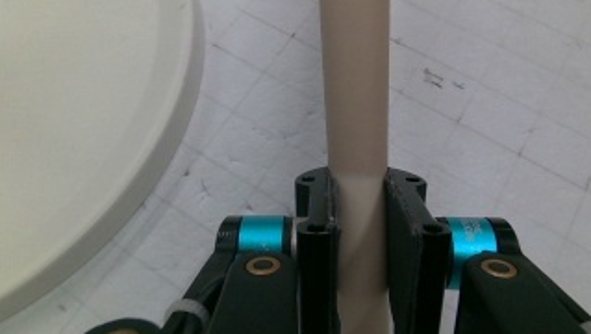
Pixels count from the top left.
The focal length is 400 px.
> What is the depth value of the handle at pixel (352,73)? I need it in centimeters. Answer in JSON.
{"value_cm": 8.6}
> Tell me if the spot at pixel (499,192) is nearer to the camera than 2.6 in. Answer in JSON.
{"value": false}
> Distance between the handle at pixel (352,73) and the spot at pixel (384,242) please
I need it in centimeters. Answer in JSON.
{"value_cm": 3.9}
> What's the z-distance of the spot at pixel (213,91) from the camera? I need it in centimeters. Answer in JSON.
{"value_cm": 15.2}
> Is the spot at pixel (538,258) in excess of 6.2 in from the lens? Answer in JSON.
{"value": false}
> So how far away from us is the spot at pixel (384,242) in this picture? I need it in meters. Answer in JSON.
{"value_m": 0.092}
